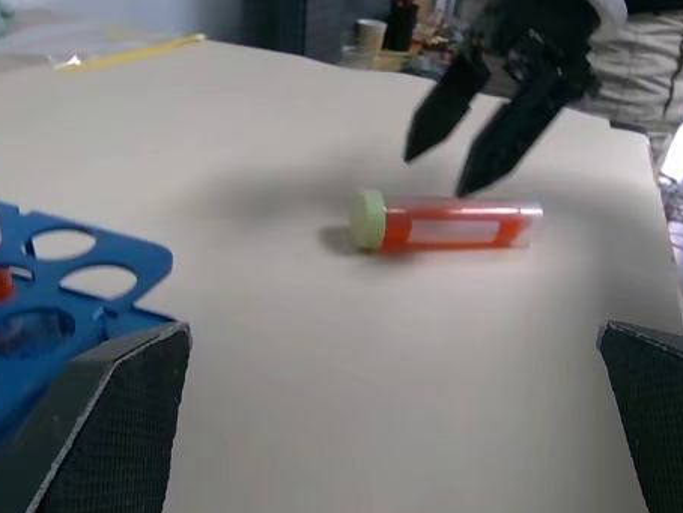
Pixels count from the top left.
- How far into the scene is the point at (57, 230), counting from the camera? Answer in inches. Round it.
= 10
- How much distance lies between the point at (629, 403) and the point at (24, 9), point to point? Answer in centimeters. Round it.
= 93
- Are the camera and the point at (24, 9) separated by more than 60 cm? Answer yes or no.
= yes
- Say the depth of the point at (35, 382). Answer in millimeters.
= 173
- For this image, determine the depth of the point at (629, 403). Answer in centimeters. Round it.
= 9
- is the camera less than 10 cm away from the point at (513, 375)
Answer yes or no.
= no
